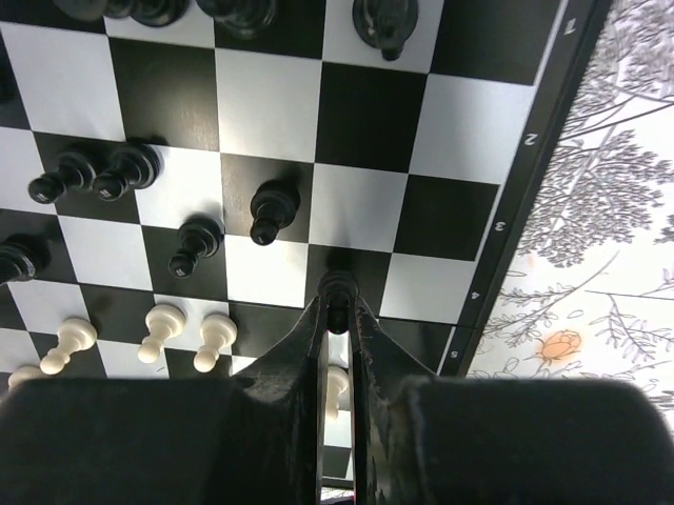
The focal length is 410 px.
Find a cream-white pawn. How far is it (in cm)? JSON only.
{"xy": [218, 330], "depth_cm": 17.2}
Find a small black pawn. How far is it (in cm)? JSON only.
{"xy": [200, 234], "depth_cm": 14.7}
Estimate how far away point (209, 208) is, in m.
0.15
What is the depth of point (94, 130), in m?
0.13
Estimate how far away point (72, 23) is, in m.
0.12
